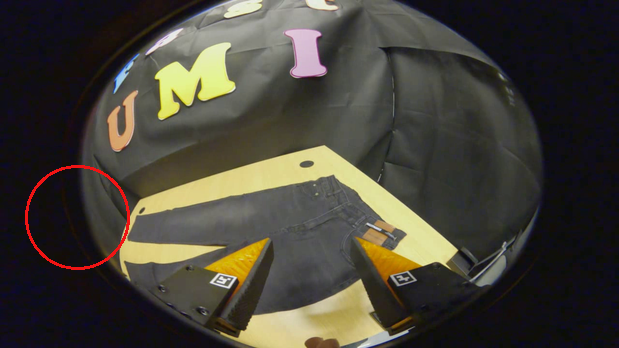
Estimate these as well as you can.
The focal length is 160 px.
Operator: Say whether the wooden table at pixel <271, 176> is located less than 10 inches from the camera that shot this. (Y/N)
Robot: N
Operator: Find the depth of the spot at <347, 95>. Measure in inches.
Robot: ~24.9 inches
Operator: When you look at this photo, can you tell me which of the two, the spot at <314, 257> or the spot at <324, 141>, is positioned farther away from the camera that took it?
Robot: The spot at <324, 141>
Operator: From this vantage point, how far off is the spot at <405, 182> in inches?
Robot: ~32.5 inches
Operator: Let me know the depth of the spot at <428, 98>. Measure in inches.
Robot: ~19.3 inches
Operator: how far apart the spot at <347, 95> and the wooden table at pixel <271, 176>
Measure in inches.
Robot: ~21.6 inches
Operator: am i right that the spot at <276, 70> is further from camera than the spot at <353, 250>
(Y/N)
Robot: Y
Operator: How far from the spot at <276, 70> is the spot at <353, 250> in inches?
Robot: ~25.8 inches
